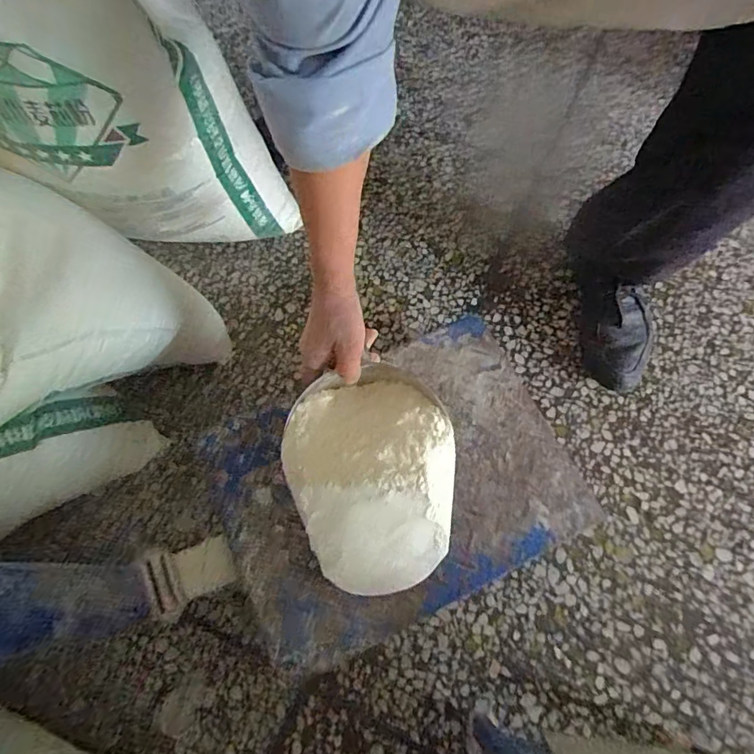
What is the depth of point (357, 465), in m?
0.465
